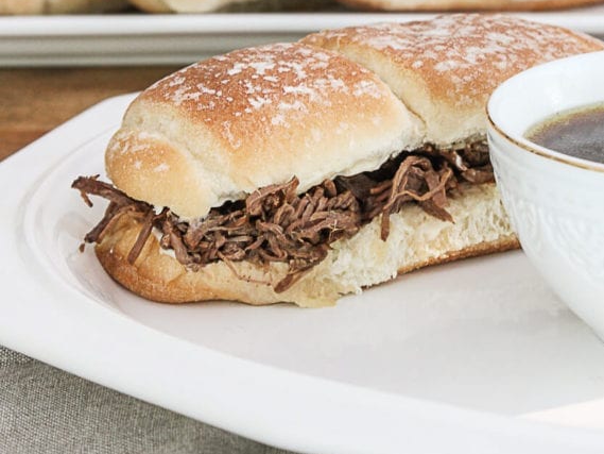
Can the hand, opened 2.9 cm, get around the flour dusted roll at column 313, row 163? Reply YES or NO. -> NO
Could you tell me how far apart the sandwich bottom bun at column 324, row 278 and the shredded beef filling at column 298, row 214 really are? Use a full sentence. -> The straight-line distance between the sandwich bottom bun at column 324, row 278 and the shredded beef filling at column 298, row 214 is 1.9 cm.
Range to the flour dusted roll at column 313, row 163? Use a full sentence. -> The photo places the flour dusted roll at column 313, row 163 at a depth of 59.3 cm.
